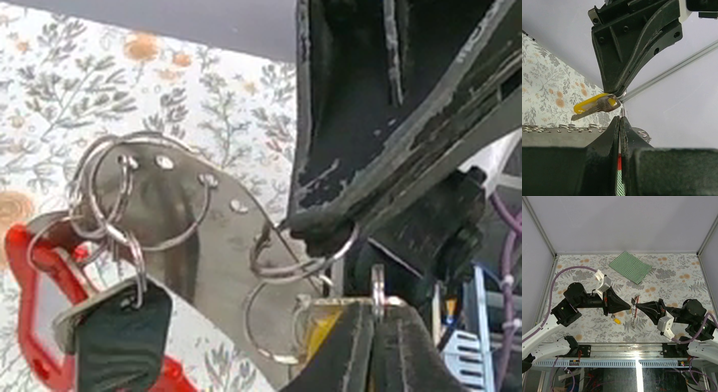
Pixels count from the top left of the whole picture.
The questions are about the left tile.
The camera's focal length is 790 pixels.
the camera and the dark-headed key at (121, 348) less than 4 inches apart? Return JSON.
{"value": false}
Please report the distance between the lens and the surface at (1, 3). Use inches. Return JSON.
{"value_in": 31.0}
Hey, which is nearer the camera, the surface at (367, 94) or the surface at (437, 224)? Return JSON.
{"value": "surface at (367, 94)"}
Say whether the surface at (142, 240) is located less than 3.2 inches from the camera that shot this. Return JSON.
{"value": false}
Judging from the image, how far is the surface at (367, 94) from the dark-headed key at (121, 348) in inches? Return JSON.
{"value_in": 3.3}
How far would I have to move to get from the surface at (508, 200) to the surface at (131, 116) in a straight line in inches? Return JSON.
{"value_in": 13.8}
